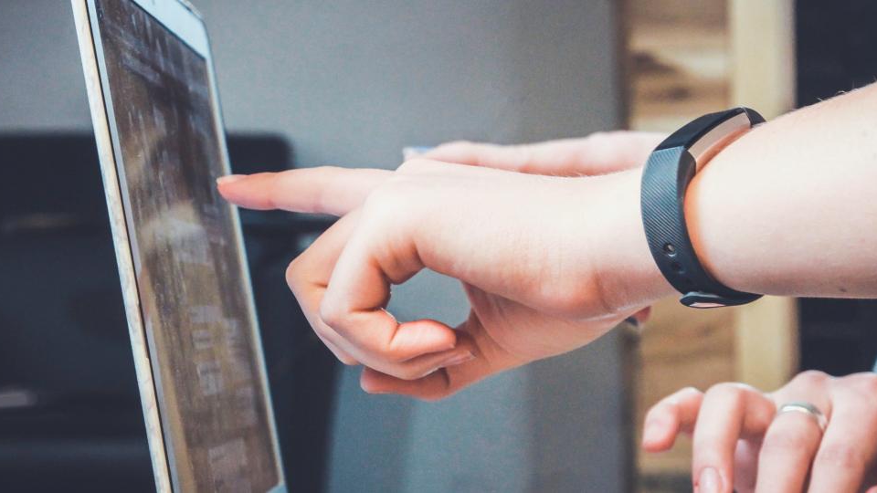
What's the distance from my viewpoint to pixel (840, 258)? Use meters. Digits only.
0.347
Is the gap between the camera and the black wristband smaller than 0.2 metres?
No.
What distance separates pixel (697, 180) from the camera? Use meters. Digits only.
0.377
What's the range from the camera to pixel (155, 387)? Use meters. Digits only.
0.359
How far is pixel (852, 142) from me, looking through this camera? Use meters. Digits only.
0.338
